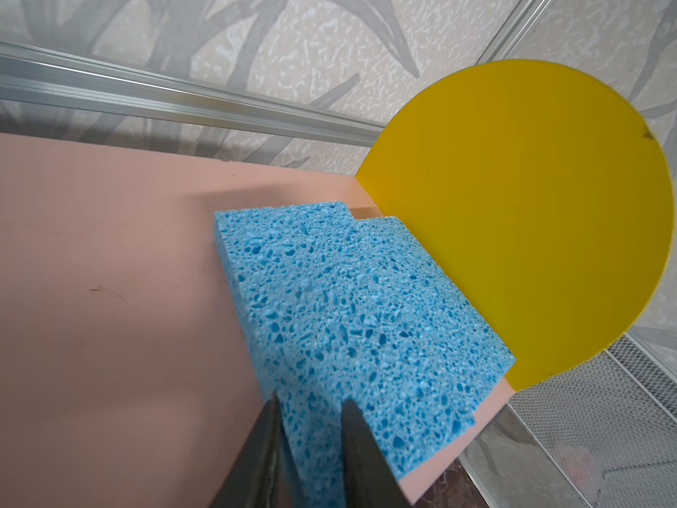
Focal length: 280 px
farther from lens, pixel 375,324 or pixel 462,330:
pixel 462,330
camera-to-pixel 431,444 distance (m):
0.108
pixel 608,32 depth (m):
0.459
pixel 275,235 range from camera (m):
0.143
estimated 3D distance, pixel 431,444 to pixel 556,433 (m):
0.574
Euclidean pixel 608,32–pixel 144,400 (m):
0.685
